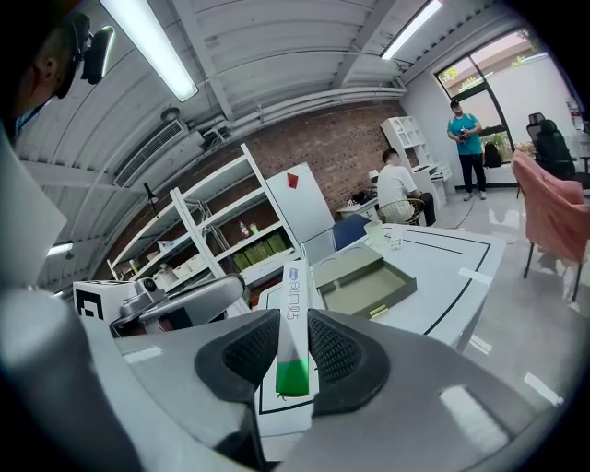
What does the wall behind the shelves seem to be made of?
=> Reddish-brown brick
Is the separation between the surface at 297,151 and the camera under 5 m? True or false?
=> true
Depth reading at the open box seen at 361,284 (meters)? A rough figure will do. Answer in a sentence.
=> It's about 0.4 m away.
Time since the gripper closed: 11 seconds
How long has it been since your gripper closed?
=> 11 seconds
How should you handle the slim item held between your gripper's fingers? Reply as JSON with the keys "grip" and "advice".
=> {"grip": "gentle but secure", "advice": "Keep it steady and avoid squeezing hard enough to crush it."}
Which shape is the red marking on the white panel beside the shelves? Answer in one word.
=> Diamond
